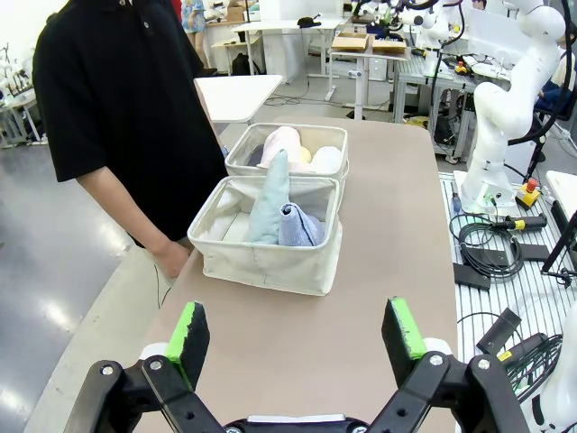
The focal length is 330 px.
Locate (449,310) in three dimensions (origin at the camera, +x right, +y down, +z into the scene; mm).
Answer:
(323, 181, 579)

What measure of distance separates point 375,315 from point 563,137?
12.692ft

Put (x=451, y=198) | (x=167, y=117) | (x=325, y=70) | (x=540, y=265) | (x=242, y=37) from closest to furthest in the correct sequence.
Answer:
(x=167, y=117) < (x=540, y=265) < (x=451, y=198) < (x=242, y=37) < (x=325, y=70)

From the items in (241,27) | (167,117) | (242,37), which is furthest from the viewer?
(242,37)

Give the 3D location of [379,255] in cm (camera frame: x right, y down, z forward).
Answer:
(20.3, 7.9, 69.9)

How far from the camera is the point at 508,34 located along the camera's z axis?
167.3 centimetres

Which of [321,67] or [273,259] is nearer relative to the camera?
[273,259]

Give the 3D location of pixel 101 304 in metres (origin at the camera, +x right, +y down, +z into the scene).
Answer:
(-1.120, 0.510, 1.707)

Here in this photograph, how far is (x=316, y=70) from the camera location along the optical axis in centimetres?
438.7

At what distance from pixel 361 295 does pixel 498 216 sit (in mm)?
645

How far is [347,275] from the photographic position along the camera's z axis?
0.668 meters

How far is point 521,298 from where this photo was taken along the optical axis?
71.7cm

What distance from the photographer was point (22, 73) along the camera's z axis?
3.165 meters

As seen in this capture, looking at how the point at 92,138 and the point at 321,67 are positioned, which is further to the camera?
the point at 321,67

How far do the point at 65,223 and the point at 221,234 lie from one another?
230.4cm

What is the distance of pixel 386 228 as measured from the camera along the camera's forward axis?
0.758 metres

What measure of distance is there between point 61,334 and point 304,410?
1.788 m

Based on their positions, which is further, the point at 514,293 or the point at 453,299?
the point at 514,293

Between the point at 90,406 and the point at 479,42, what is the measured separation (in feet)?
8.807

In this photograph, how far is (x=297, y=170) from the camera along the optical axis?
76.1 cm

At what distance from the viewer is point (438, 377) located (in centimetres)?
8.5

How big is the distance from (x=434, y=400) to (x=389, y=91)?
12.745 feet

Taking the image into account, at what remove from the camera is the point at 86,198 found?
2.532m
